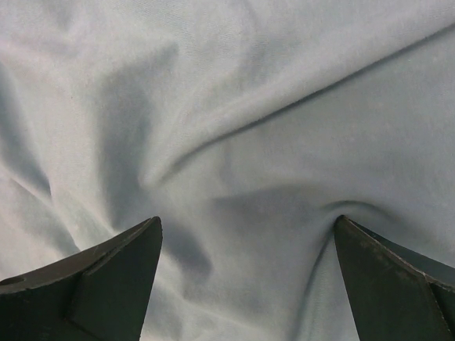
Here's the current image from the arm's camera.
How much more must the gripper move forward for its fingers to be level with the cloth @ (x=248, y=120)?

44 mm

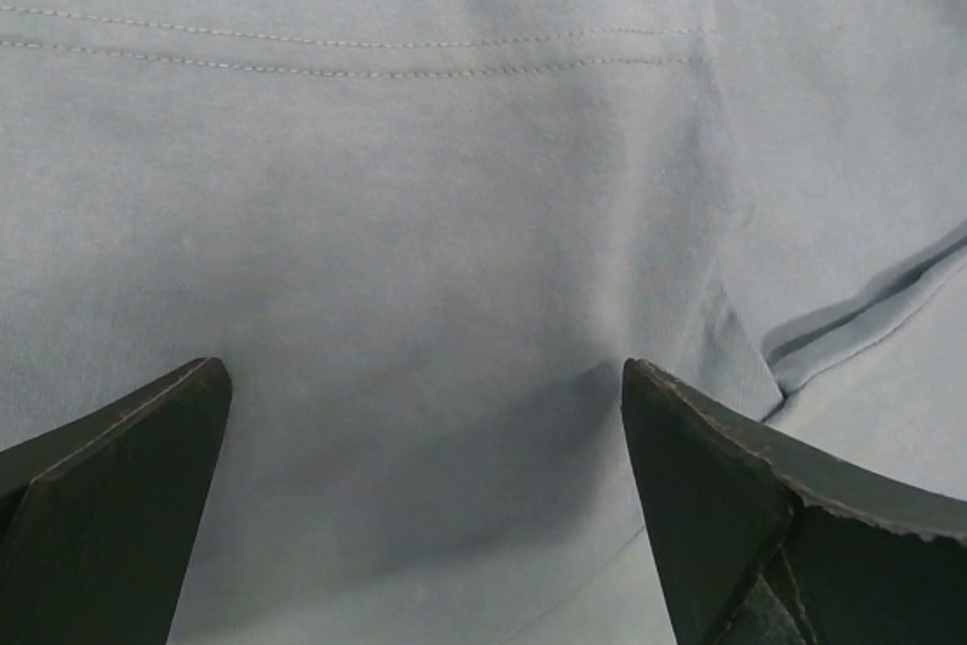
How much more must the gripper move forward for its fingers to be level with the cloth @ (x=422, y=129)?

52 mm

